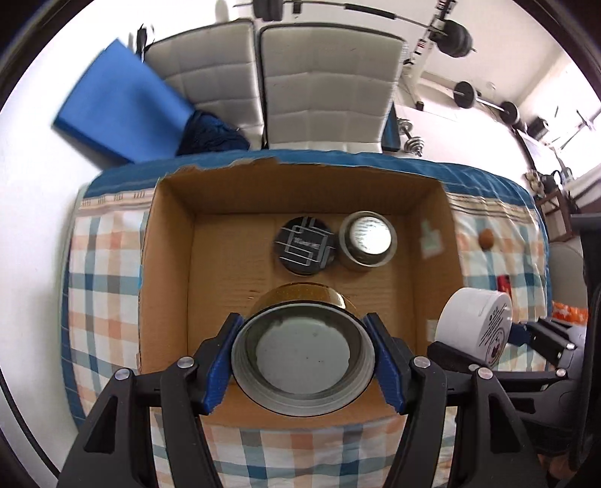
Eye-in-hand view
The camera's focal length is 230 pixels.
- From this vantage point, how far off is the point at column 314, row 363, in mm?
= 94
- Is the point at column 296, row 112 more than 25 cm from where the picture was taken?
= Yes.
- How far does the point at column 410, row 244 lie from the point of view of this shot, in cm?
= 31
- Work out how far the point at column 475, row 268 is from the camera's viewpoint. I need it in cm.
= 31
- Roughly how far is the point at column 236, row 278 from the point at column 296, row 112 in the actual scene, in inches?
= 22
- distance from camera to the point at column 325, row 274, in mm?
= 295
